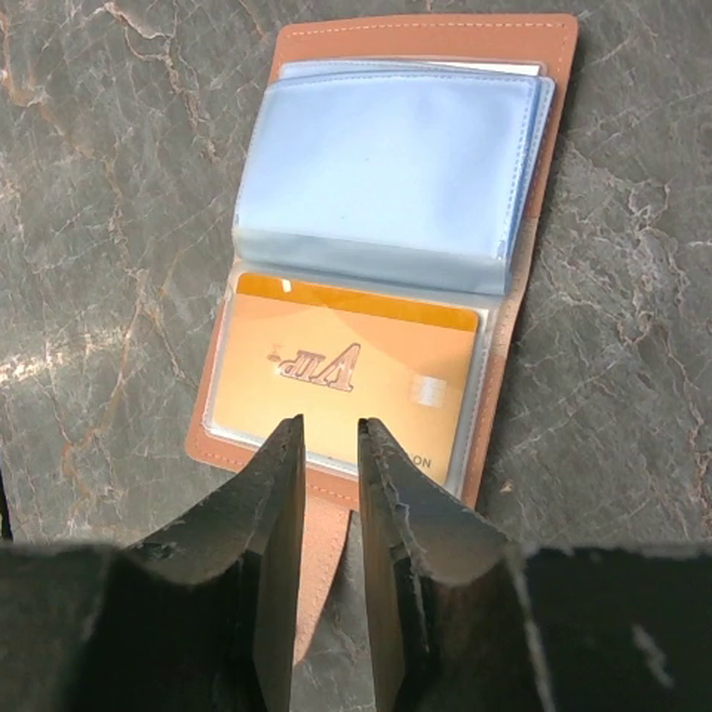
<question>Packing a shelf left to right in the order shown in the photo, does the gold card near column 337, row 355 go in after or before the brown wallet? Answer in JSON.</question>
<answer>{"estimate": "before"}</answer>
<question>If the brown wallet were pushed sideways toward the image's middle, would it go right or left? Answer in JSON.</question>
<answer>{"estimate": "left"}</answer>
<question>With y growing downward, would a filter keeping objects whose y is smaller than the y of the brown wallet keep the gold card near column 337, row 355? Answer in JSON.</question>
<answer>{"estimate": "no"}</answer>
<question>Calling sorted(objects, key=lambda o: o.y) on pixel coordinates with y pointing down, which is first, the brown wallet or the gold card near column 337, row 355? Answer in JSON.</question>
<answer>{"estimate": "the brown wallet"}</answer>
